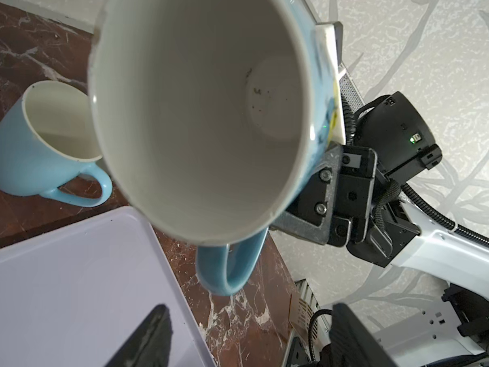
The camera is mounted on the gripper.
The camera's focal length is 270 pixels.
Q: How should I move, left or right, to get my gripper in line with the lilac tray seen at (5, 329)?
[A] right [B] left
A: [B]
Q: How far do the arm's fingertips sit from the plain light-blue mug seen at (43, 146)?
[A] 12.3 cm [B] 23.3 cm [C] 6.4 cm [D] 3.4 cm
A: [B]
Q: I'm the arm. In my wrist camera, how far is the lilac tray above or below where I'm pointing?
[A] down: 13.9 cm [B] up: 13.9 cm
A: [A]
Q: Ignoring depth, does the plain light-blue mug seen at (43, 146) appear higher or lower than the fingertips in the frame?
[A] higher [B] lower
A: [A]
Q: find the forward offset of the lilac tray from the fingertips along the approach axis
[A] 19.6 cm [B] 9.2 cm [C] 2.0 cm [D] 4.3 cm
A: [B]
